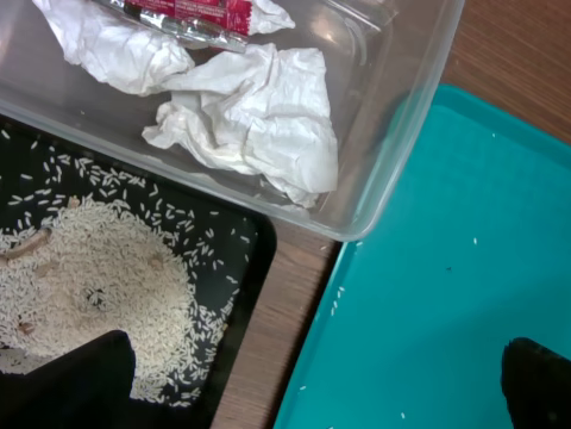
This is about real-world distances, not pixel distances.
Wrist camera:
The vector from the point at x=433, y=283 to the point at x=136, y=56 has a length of 29.5cm.
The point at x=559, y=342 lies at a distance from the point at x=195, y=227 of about 37.5cm.
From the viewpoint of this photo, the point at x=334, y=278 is 32.2cm away.
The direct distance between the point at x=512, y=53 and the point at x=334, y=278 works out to 26.3cm.
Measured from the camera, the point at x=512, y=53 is 33.7cm away.
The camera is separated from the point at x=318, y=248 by 32.7cm.
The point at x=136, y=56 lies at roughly 25.5cm from the camera.
